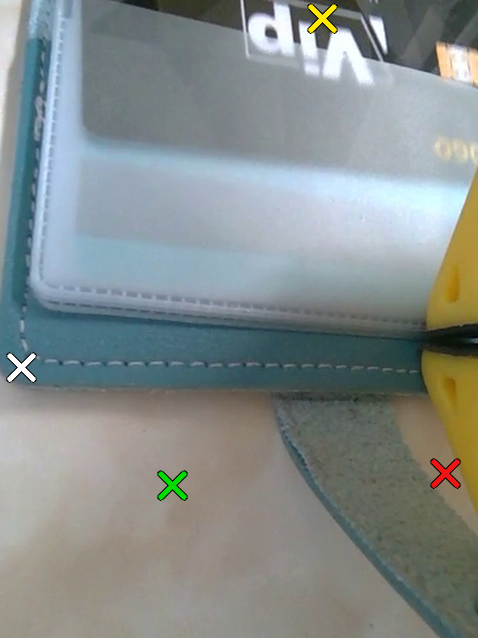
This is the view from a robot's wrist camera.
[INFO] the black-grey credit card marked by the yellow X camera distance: 100 millimeters.
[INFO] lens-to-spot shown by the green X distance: 76 millimeters.
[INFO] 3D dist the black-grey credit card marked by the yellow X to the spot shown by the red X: 88 millimeters.
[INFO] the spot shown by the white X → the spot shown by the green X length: 27 millimeters.
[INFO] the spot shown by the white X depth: 71 millimeters.
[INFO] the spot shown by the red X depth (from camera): 87 millimeters.
